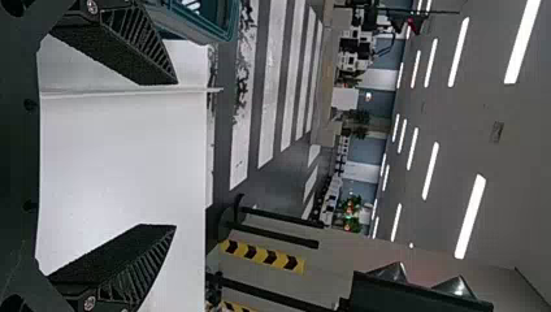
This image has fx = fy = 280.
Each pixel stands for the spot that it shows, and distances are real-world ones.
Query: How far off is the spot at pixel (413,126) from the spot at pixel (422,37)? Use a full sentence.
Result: The distance from the spot at pixel (422,37) to the spot at pixel (413,126) is 321 centimetres.
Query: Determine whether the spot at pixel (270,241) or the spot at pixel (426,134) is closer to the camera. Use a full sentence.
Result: Checking the spot at pixel (270,241) against the spot at pixel (426,134), the one with less depth is the spot at pixel (270,241).
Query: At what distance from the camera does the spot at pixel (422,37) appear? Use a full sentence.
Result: From the viewpoint of this photo, the spot at pixel (422,37) is 920 centimetres away.
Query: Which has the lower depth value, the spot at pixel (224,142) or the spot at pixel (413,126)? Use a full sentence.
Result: Between the spot at pixel (224,142) and the spot at pixel (413,126), the one that comes first in depth is the spot at pixel (224,142).
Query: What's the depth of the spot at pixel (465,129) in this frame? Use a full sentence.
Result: The camera's distance to the spot at pixel (465,129) comes out to 442 centimetres.
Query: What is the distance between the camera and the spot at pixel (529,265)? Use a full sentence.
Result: The camera depth at the spot at pixel (529,265) is 245 centimetres.
